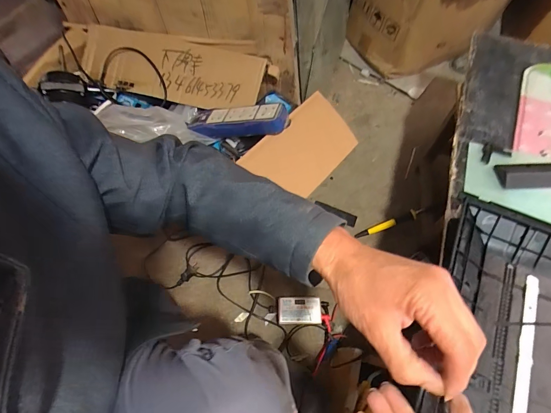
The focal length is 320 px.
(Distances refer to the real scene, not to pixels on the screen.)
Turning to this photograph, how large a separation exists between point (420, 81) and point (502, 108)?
46.4 centimetres

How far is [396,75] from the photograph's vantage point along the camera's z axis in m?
1.023

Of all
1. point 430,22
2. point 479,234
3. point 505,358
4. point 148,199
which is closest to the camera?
point 148,199

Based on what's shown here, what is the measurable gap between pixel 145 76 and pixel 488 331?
735 millimetres

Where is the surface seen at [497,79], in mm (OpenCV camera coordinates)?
(456, -260, 665)

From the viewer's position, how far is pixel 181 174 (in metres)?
0.345

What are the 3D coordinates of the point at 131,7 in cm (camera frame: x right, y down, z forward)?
(-28.0, -38.6, 62.8)

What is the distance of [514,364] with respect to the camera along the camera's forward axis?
423mm

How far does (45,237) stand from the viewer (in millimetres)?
222

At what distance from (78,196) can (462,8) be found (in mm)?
970

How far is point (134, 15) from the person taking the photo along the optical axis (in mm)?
644

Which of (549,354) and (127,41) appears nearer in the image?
(549,354)

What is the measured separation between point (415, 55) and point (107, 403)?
1078mm

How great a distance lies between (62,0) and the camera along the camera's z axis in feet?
2.158

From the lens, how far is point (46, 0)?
0.784 meters

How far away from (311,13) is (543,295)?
63.6cm

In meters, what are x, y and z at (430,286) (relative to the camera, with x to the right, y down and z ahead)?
(0.110, 0.057, 0.231)

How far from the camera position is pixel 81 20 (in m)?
0.676

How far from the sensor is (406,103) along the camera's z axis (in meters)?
1.015

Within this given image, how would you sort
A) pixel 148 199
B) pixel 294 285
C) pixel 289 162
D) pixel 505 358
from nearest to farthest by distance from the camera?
1. pixel 148 199
2. pixel 505 358
3. pixel 289 162
4. pixel 294 285

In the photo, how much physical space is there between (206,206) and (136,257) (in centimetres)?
52.4

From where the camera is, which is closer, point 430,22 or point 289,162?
point 289,162

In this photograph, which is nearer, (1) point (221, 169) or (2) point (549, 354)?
(1) point (221, 169)
